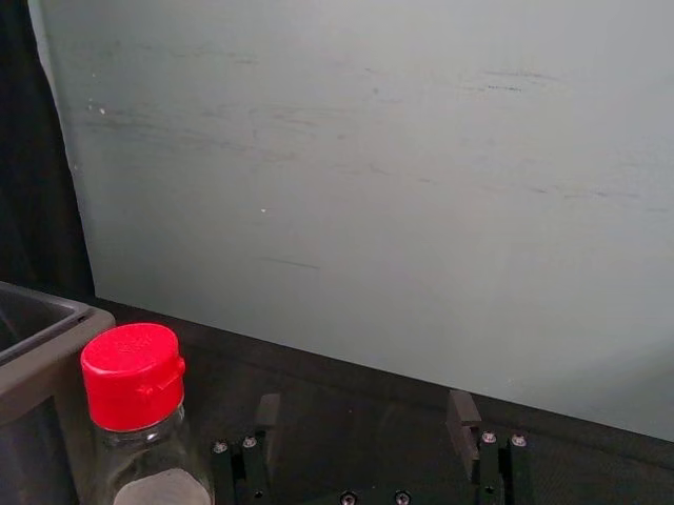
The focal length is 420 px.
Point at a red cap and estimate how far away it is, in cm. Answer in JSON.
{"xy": [132, 363], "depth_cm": 12.5}
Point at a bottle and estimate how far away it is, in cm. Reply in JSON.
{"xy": [149, 463], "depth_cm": 13.8}
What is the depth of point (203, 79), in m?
0.669
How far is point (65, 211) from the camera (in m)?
0.802
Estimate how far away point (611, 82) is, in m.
0.508
